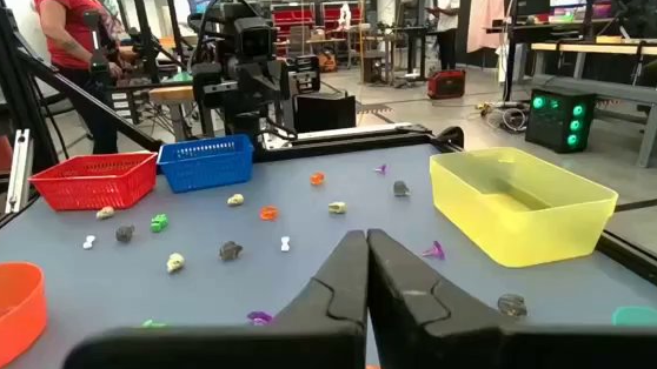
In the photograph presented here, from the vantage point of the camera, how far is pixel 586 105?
292.8 centimetres

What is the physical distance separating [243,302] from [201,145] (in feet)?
1.370

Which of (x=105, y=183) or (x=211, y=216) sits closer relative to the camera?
(x=211, y=216)

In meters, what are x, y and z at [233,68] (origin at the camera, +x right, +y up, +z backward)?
(-0.138, 0.169, -0.559)

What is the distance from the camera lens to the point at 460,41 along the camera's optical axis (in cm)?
474.0

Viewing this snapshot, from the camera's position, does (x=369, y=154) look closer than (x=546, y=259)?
No

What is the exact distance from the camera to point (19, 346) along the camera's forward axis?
0.309 metres

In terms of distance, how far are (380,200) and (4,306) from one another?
17.05 inches

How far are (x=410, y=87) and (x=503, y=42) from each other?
1.137m

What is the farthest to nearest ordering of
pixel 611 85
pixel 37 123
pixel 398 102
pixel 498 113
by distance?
pixel 398 102, pixel 498 113, pixel 611 85, pixel 37 123

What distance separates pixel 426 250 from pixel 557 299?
0.417ft

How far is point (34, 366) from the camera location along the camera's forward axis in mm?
296

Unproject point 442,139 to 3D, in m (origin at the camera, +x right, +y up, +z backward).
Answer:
(0.219, 0.087, -0.742)

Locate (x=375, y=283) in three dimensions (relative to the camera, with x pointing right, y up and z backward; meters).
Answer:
(0.010, -0.022, -0.085)

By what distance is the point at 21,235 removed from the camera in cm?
50.7

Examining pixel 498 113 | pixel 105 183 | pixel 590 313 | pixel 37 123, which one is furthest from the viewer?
pixel 498 113

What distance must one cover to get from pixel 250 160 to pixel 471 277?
0.399 meters

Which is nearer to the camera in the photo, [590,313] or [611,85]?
[590,313]

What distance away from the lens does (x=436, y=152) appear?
714 mm

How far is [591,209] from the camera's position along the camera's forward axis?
1.214 ft

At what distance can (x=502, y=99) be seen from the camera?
4.151 m

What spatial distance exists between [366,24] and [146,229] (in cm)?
450.4

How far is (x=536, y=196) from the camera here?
486mm
